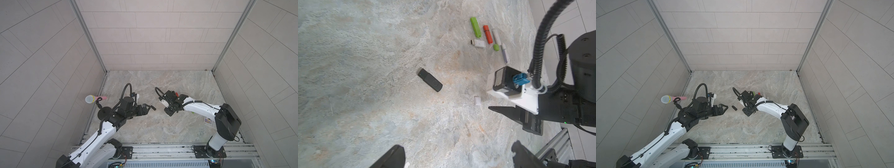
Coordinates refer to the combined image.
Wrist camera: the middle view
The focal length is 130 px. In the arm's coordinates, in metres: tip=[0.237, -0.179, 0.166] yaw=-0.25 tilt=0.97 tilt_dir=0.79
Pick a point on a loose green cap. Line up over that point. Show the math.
Loose green cap: at (496, 47)
Where the gripper would land: (403, 133)
Gap right in the image ≈ 0.244 m
Gap up in the image ≈ 0.225 m
Image right, in the arm's axes = (cos(yaw), sin(yaw)) = (cos(-0.25), sin(-0.25)) = (0.969, -0.247)
Image up, in the arm's axes = (-sin(yaw), cos(yaw)) = (0.247, 0.969)
Move = gap right * image right + gap up * image up = 0.244 * (0.969, -0.247) + 0.225 * (0.247, 0.969) = (0.292, 0.158) m
Target = tip + move = (0.237, -0.179) + (0.292, 0.158) = (0.529, -0.021) m
Distance to move = sqrt(0.292^2 + 0.158^2) = 0.332 m
Already lined up (within 0.02 m)? 0.332 >= 0.02, so no
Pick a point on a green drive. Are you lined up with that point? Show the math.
Green drive: at (475, 26)
Where the gripper would land: (403, 133)
Gap right in the image ≈ 0.157 m
Gap up in the image ≈ 0.256 m
Image right, in the arm's axes = (cos(yaw), sin(yaw)) = (cos(-0.25), sin(-0.25)) = (0.969, -0.247)
Image up, in the arm's axes = (-sin(yaw), cos(yaw)) = (0.247, 0.969)
Move = gap right * image right + gap up * image up = 0.157 * (0.969, -0.247) + 0.256 * (0.247, 0.969) = (0.215, 0.209) m
Target = tip + move = (0.237, -0.179) + (0.215, 0.209) = (0.452, 0.030) m
Distance to move = sqrt(0.215^2 + 0.209^2) = 0.300 m
Lined up (within 0.02 m)? 0.300 >= 0.02, so no
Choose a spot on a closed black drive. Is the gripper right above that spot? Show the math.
Closed black drive: at (430, 80)
Where the gripper would land: (403, 133)
Gap right in the image ≈ 0.036 m
Gap up in the image ≈ 0.090 m
Image right, in the arm's axes = (cos(yaw), sin(yaw)) = (cos(-0.25), sin(-0.25)) = (0.969, -0.247)
Image up, in the arm's axes = (-sin(yaw), cos(yaw)) = (0.247, 0.969)
Move = gap right * image right + gap up * image up = 0.036 * (0.969, -0.247) + 0.090 * (0.247, 0.969) = (0.057, 0.078) m
Target = tip + move = (0.237, -0.179) + (0.057, 0.078) = (0.294, -0.101) m
Distance to move = sqrt(0.057^2 + 0.078^2) = 0.097 m
Lined up (within 0.02 m)? 0.097 >= 0.02, so no
